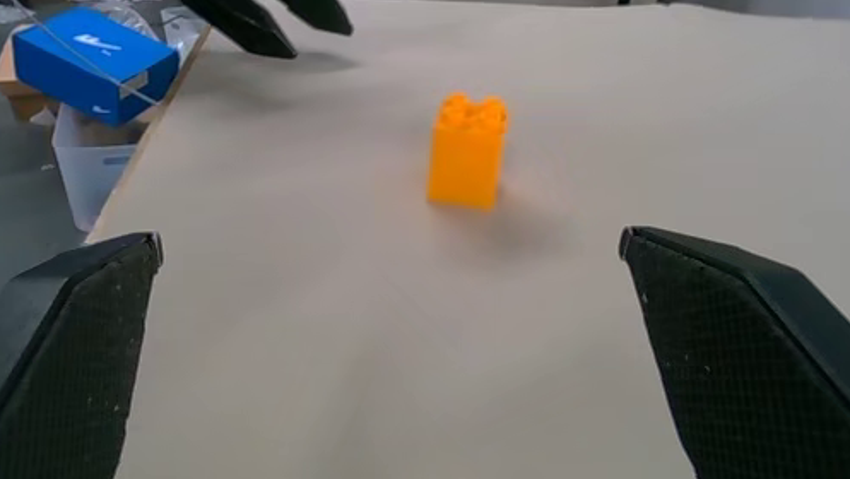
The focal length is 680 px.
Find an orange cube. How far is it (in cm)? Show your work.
Location: (467, 134)
Opposite edges: (459, 204), (472, 104)
Size in pixels = √((472 − 459)² + (204 − 104)²) = 101 px
Physical size ≈ 4.7 cm
Distance from the camera = focal length × physical size ÷ size in pixels = 680 × 4.7 ÷ 101 = 31.6 cm
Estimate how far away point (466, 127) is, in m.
0.298
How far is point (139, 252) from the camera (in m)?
0.096
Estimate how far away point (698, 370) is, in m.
0.082
